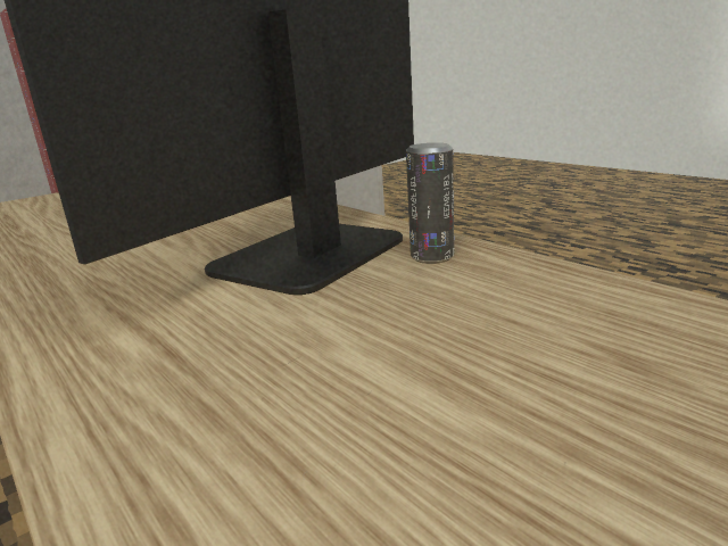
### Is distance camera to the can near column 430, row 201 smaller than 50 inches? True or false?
True.

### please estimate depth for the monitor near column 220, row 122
Approx. 21.0 inches.

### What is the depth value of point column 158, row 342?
Approx. 19.2 inches.

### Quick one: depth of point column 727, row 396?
Approx. 13.7 inches.

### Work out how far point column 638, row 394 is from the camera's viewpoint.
Approx. 14.1 inches.

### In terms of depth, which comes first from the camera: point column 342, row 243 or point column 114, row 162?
Point column 114, row 162.

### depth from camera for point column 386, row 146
Approx. 31.1 inches.

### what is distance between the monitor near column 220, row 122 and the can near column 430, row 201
Approx. 9.3 inches.

